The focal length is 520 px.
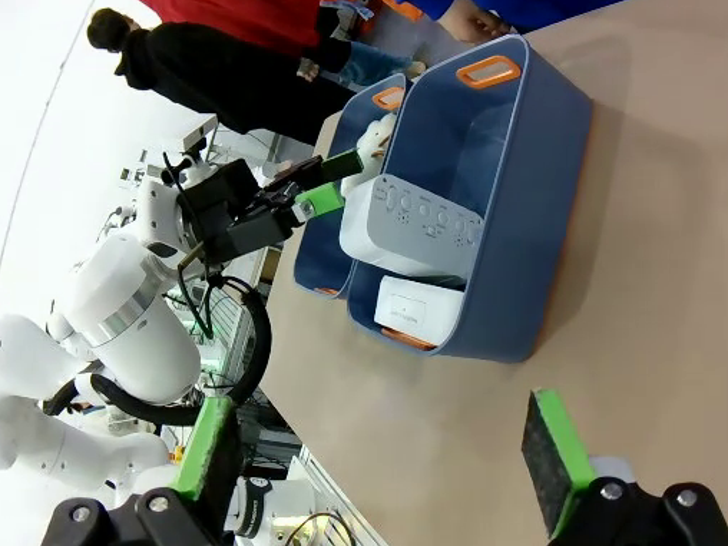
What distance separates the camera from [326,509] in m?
0.97

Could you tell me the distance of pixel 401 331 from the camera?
45.9 centimetres

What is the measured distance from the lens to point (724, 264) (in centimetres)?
28.1

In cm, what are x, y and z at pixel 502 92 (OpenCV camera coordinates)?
(14.2, -18.5, 49.8)

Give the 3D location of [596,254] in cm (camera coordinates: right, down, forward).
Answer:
(18.5, -1.5, 38.5)

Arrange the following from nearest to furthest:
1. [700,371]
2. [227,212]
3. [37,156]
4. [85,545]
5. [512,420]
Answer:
1. [85,545]
2. [700,371]
3. [512,420]
4. [227,212]
5. [37,156]

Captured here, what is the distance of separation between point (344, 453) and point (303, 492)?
0.47 m

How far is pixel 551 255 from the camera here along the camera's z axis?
16.12 inches

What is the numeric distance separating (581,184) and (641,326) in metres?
0.14

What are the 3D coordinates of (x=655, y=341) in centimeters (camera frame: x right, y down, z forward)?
(20.1, 4.8, 31.7)

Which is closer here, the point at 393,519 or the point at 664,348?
the point at 664,348

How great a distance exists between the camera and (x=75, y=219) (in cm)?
411.0

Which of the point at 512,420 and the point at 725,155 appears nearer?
the point at 725,155

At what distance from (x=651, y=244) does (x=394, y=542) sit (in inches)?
15.33

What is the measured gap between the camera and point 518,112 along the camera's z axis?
367 millimetres

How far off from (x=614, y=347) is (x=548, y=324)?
0.238 feet

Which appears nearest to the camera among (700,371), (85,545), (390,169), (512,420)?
(85,545)

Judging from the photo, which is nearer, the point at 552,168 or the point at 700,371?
the point at 700,371

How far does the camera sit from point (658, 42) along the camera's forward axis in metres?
0.36

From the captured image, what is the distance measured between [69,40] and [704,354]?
5.14m

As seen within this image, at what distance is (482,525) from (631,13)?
18.92 inches

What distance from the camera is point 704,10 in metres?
0.32

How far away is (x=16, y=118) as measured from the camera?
3771 millimetres
